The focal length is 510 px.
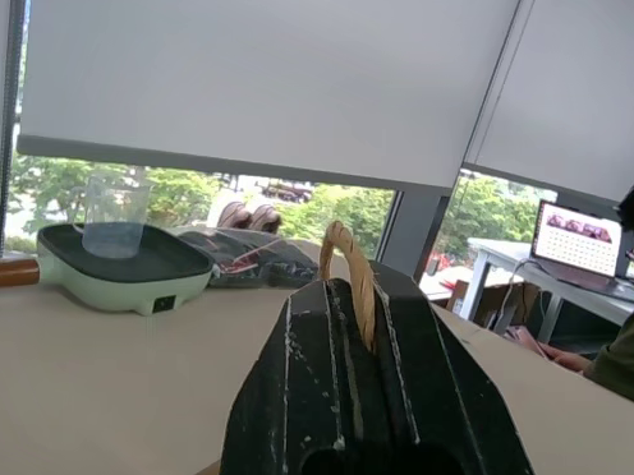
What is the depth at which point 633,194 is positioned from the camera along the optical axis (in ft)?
3.221

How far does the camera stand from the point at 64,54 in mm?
682

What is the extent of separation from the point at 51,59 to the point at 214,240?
329mm

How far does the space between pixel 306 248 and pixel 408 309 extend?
0.815 m

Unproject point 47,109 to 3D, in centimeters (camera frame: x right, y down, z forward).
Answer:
(-37.5, -18.0, 69.2)

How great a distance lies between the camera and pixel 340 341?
7.0 cm

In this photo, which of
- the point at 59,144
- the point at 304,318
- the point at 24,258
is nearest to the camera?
the point at 304,318

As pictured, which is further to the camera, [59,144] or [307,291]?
[59,144]

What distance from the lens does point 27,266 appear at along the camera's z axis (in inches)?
20.63

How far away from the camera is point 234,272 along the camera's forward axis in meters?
0.651

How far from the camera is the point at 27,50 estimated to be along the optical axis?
2.126 feet

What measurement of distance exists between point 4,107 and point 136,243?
25.5 cm

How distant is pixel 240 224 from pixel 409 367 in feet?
3.682

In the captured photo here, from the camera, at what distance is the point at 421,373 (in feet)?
0.205

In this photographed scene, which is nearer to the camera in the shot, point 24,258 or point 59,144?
point 24,258

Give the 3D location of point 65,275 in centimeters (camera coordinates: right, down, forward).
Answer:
(-27.0, 4.1, 53.0)

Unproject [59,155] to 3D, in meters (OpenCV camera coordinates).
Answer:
(-0.372, -0.120, 0.719)

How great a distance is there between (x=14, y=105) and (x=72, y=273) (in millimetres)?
284

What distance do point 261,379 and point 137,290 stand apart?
49.0 centimetres

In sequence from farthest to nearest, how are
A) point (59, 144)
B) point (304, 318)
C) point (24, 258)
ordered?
point (59, 144) → point (24, 258) → point (304, 318)

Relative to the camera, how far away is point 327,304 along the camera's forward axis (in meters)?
0.076

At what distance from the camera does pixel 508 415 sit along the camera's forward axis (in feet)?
0.199
